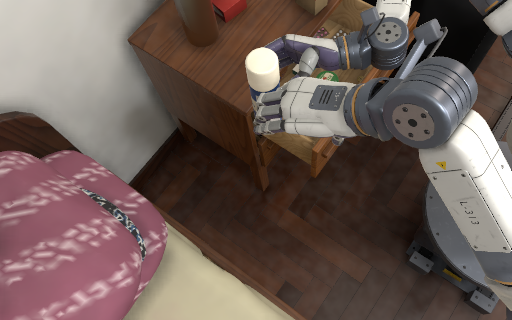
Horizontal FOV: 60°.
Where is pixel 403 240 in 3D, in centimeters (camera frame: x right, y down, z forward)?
(50.6, 27.6, 151.5)

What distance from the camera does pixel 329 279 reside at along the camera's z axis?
4.879ft

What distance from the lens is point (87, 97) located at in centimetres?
119.2

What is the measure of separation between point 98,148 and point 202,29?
53.0 cm

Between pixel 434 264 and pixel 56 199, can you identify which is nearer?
pixel 56 199

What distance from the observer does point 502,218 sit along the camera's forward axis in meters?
0.433

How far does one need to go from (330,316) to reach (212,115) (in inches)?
29.92

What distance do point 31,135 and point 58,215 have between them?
0.340 metres

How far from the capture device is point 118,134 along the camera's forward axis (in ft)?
4.588

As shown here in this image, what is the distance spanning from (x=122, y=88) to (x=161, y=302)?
64.0 cm

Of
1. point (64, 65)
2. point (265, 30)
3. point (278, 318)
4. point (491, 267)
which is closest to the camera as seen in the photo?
point (491, 267)

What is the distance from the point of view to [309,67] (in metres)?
0.766

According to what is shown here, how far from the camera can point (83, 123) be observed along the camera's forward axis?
1235 mm

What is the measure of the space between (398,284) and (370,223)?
0.721 feet

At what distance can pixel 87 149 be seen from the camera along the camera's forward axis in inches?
51.61

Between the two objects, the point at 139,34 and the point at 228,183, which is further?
the point at 228,183

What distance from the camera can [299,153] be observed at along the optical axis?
1.174 m

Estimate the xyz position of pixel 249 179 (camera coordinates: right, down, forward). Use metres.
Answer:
(-0.024, 0.073, 1.652)

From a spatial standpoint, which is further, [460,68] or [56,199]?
[56,199]

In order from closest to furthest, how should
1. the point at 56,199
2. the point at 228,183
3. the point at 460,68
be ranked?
the point at 460,68
the point at 56,199
the point at 228,183

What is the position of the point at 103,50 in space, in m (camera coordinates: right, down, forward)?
(-0.396, -0.285, 1.147)

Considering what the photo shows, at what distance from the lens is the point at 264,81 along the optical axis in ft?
2.420

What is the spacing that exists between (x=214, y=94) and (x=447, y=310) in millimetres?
1020
